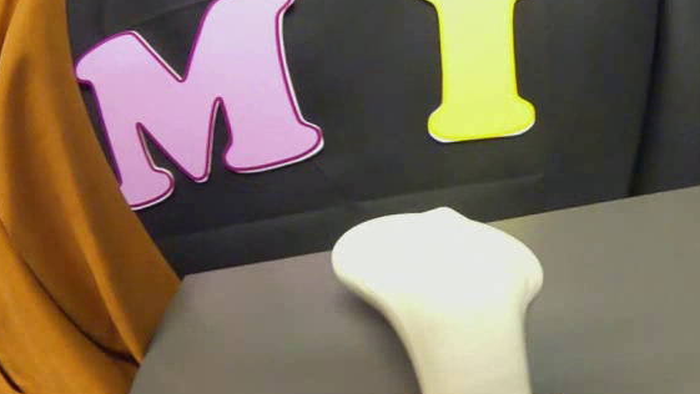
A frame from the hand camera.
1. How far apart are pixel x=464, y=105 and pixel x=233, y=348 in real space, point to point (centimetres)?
Around 52.9 centimetres.
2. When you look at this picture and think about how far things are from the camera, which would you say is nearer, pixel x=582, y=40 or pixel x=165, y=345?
Pixel x=165, y=345.
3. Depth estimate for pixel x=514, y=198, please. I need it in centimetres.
Around 69.8 centimetres.
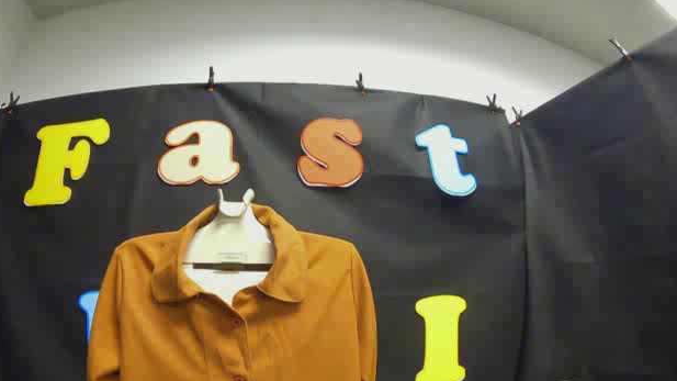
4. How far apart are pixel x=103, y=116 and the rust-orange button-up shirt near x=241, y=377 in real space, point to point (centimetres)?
Around 96.0 centimetres.
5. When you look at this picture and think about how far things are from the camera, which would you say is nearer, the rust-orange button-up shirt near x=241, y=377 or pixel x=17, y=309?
The rust-orange button-up shirt near x=241, y=377.
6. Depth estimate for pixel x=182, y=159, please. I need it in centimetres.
Around 92.5 centimetres.
